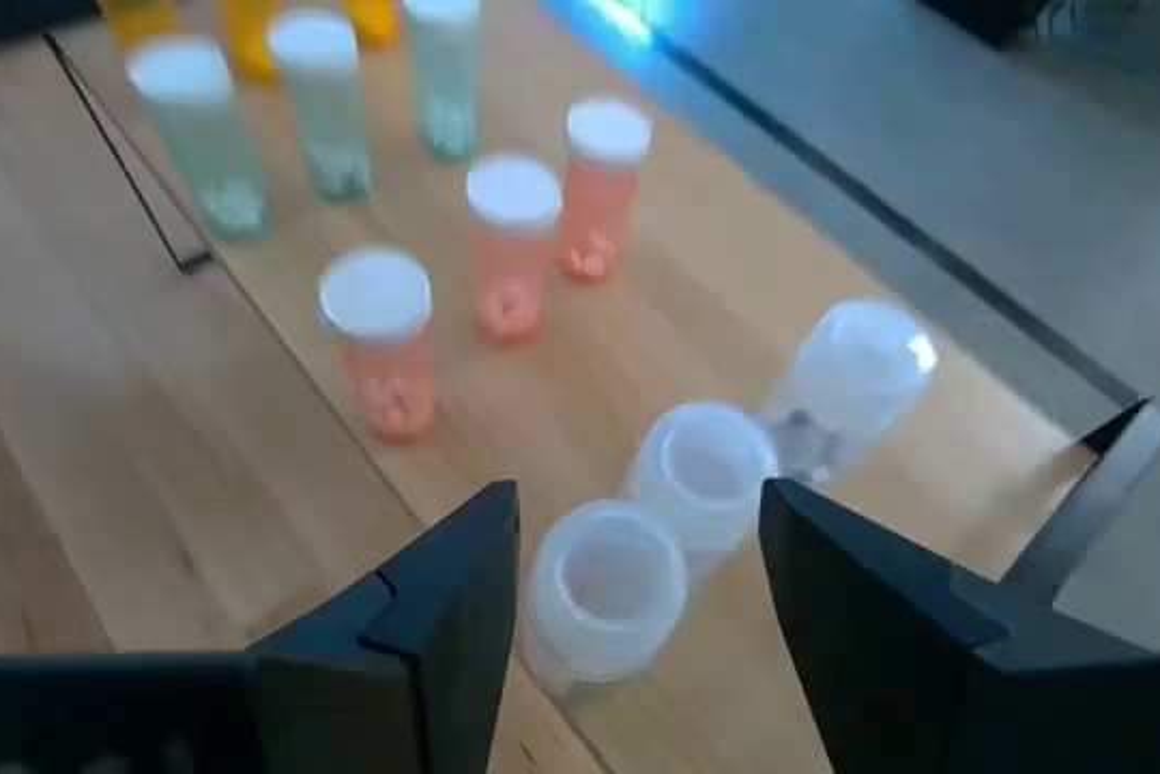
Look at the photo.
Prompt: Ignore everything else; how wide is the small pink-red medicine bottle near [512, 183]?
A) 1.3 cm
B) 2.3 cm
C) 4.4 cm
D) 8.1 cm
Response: B

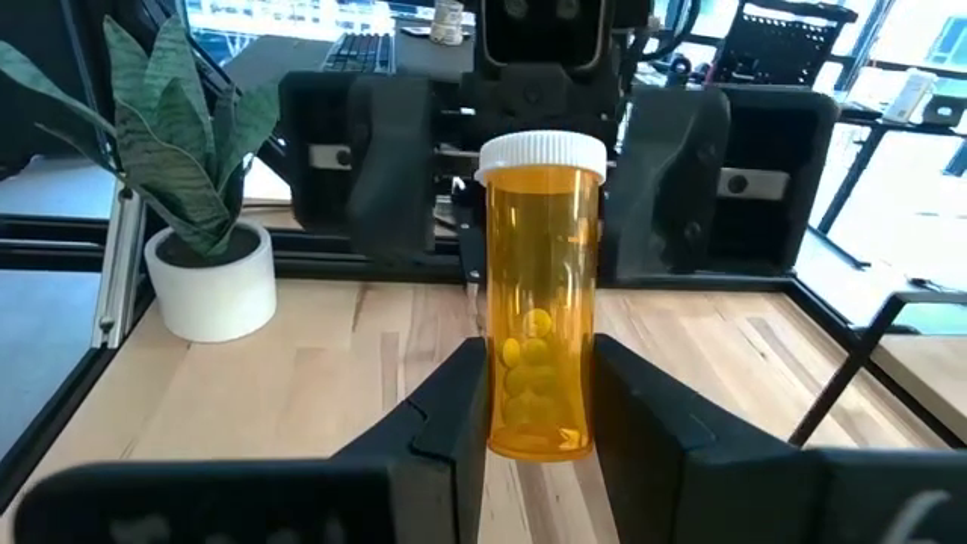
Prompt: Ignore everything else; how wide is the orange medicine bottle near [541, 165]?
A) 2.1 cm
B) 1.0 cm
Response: A

